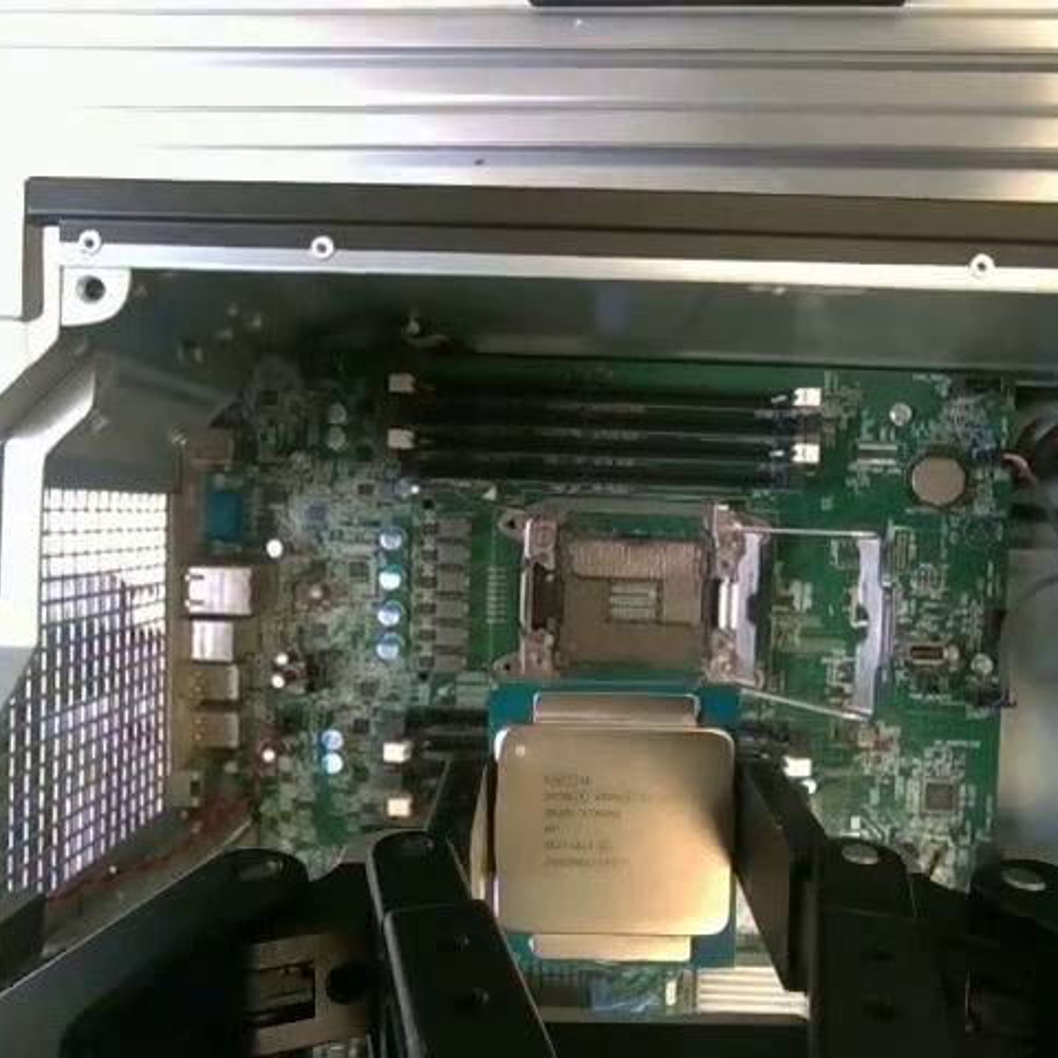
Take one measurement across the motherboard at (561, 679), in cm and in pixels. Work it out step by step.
Real span ≈ 30.5 cm
Edge pixels: (187, 663), (1004, 700)
Apparent span = sqrt((1004 - 187)^2 + (700 - 663)^2) = 818 px
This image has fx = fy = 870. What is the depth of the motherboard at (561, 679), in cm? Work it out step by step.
Depth = focal length * real span / apparent span = 870 * 30.5 / 818 = 32.4 cm
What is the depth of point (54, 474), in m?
0.210
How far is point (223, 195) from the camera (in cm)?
18.3
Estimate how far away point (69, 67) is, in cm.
35.9
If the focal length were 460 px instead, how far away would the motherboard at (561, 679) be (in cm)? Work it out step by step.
Depth = focal length * real span / apparent span = 460 * 30.5 / 818 = 17.2 cm
